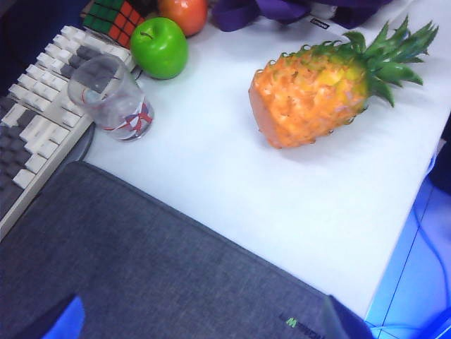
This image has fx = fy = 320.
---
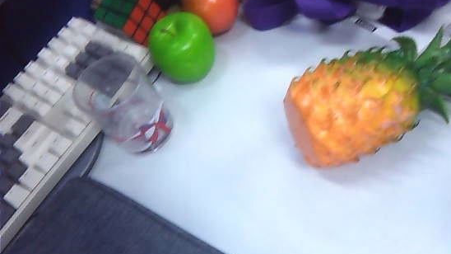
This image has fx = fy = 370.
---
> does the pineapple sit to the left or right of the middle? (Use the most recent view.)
right
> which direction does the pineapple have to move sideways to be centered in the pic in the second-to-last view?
left
